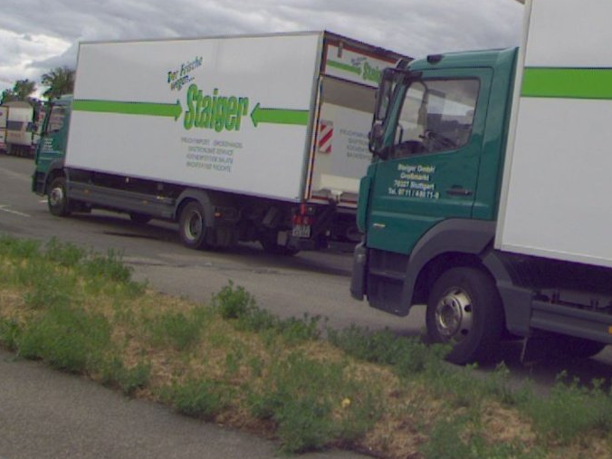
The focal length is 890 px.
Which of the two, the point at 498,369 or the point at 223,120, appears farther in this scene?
the point at 223,120

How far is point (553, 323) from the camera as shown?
6605 millimetres

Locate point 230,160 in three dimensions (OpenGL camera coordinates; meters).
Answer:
(-1.25, 1.14, -15.49)

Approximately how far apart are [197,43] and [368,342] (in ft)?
32.4

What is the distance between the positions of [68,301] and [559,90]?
4.14 meters

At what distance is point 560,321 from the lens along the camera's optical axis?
6547mm

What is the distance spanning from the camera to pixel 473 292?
7.12 metres

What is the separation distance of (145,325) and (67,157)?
13.9 m

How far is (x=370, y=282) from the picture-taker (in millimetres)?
8100

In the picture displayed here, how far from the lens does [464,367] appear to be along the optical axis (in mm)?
7125

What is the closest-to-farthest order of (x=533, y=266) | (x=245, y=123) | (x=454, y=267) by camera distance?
(x=533, y=266)
(x=454, y=267)
(x=245, y=123)

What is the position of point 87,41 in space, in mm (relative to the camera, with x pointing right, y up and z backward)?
(-4571, 3847, -19615)

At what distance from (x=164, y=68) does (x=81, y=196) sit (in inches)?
152

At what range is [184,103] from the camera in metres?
16.6

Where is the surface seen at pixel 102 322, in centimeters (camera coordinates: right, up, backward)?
(-138, -62, -640)

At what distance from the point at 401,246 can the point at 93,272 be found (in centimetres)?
347

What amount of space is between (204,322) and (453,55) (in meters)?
3.06

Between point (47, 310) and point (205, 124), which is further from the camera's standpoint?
point (205, 124)

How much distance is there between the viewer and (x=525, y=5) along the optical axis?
6.64 metres

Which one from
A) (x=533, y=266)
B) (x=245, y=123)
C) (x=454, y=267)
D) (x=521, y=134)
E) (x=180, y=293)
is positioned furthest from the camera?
(x=245, y=123)

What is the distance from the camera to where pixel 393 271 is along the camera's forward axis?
8091 mm

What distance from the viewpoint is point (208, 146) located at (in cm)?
1600

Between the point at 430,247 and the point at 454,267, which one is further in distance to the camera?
the point at 454,267
